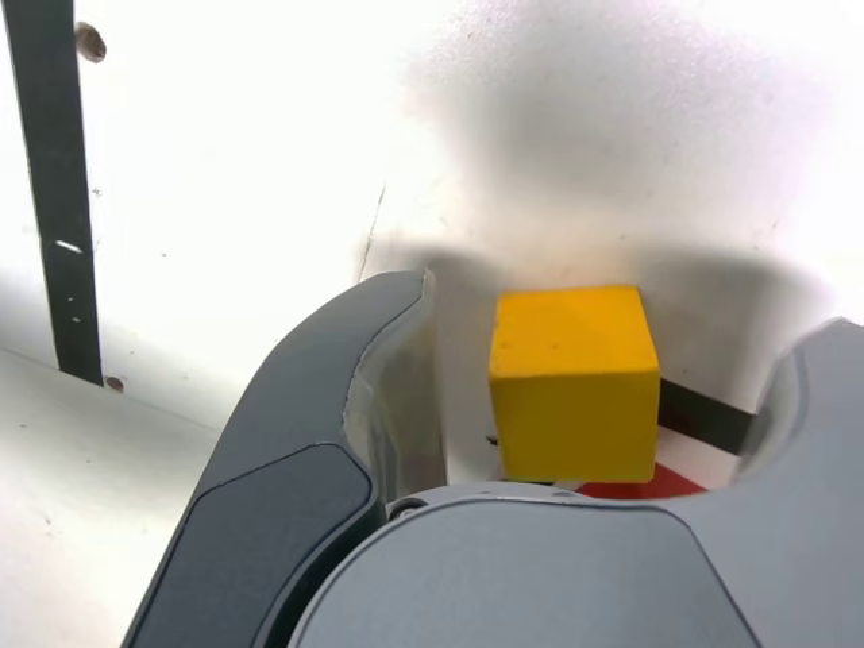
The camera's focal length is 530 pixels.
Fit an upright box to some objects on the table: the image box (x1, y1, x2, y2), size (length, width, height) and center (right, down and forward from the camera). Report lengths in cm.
1. yellow cube: [490, 286, 660, 482], [4.0, 3.7, 4.2], [3.9, 1.5, 15.0] cm

